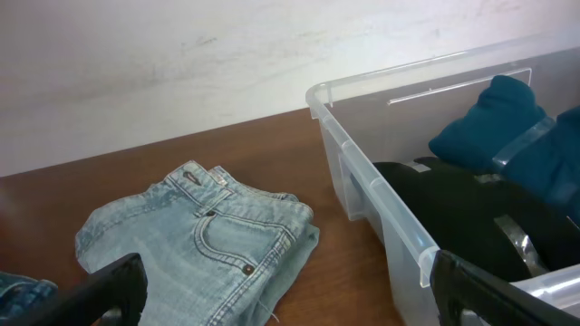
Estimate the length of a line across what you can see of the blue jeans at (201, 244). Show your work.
Actual size ≈ 25.6 cm
Opposite edges: (76, 244), (316, 244)
Size in the image = 316 - 76 = 240 px
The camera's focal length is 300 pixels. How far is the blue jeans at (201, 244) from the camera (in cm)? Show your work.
Depth = focal length * actual size / size in the image = 300 * 25.6 / 240 = 32.0 cm
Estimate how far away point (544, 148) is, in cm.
28.0
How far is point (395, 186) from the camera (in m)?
0.285
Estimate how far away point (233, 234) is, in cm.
29.9
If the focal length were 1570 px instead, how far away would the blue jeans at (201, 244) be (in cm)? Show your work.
Depth = focal length * actual size / size in the image = 1570 * 25.6 / 240 = 167.5 cm
